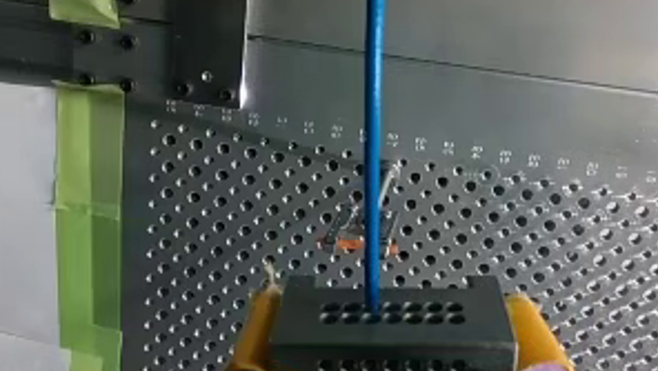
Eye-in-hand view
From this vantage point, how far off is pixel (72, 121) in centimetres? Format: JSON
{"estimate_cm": 50.7}
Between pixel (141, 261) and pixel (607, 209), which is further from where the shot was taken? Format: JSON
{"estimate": "pixel (141, 261)"}
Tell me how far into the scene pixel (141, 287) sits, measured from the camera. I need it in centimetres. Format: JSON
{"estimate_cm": 53.1}
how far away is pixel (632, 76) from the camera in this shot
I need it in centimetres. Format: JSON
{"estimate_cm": 43.2}
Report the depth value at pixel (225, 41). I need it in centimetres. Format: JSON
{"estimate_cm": 47.0}
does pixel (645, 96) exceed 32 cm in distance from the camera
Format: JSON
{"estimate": true}
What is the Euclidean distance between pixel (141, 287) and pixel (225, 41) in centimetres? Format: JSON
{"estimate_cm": 20.3}
